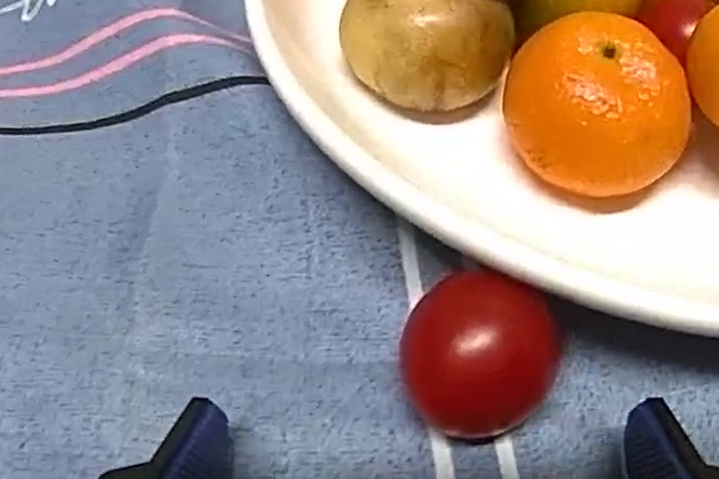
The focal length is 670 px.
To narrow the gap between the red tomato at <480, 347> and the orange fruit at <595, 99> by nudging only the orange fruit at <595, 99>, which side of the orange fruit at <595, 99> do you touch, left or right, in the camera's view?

Right.

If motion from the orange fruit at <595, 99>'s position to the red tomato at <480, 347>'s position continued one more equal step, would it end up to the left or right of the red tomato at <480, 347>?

Left.

